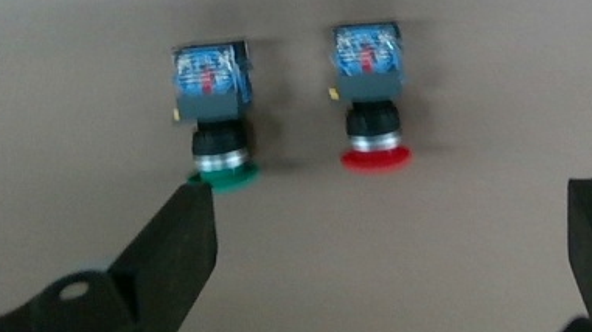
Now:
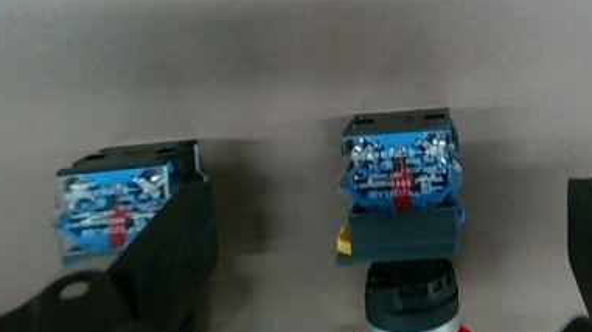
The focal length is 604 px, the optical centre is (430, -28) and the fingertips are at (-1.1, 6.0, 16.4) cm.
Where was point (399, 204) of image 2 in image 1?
[365, 70]
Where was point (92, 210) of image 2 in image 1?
[192, 73]
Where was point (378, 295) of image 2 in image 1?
[353, 120]
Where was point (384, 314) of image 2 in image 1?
[357, 129]
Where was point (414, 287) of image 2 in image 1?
[372, 114]
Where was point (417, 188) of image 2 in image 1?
[375, 61]
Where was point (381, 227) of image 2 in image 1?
[354, 80]
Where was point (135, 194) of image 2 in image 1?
[216, 65]
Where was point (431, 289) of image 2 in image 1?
[381, 114]
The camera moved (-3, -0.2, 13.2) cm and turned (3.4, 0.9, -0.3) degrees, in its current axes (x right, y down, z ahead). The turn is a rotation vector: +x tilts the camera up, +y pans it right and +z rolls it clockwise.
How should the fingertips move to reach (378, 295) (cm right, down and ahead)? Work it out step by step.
Same point in image 1: (353, 120)
Lens distortion: small
Corrected for the turn = (353, 120) rotated by (-3.4, -0.9, 0.3) degrees = (341, 159)
Shift in y = 159 - 295 = -136 px
Pixels from centre = 159 - (-28) = 187 px
Depth = (focal length * move down - pixels from centre * move ahead) / shift = (604 * (-0.2) - 187 * 13.2) / (-136) = (-120.8 - 2468.4) / (-136) = -2589.2 / (-136) = 19.0 cm
Right of the camera: about -1.7 cm
Down from the camera: about 10.3 cm
From the fingertips = (right, down, depth) - fingertips = (-1.7, 10.3, 19.0) - (-1.1, 6.0, 16.4) = (-0.6, 4.3, 2.6) cm
Between the fingers? no
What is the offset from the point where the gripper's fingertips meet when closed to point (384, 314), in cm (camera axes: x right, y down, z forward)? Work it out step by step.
Same point in image 1: (357, 129)
Lens distortion: small
Corrected for the turn = (357, 129) rotated by (-3.4, -0.9, 0.3) degrees = (345, 168)
Shift in y = 168 - 314 = -146 px
Pixels from centre = 168 - (-28) = 196 px
Depth = (focal length * move down - pixels from centre * move ahead) / shift = (604 * (-0.2) - 196 * 13.2) / (-146) = (-120.8 - 2587.2) / (-146) = -2708 / (-146) = 18.5 cm
Right of the camera = (x - centre x) * depth / focal length = (384 - 430) * 18.5 / 604 = -1.4 cm
Down from the camera = (y - centre y) * depth / focal length = (314 - (-28)) * 18.5 / 604 = 10.5 cm
From the fingertips = (right, down, depth) - fingertips = (-1.4, 10.5, 18.5) - (-1.1, 6.0, 16.4) = (-0.3, 4.5, 2.1) cm
Between the fingers? no
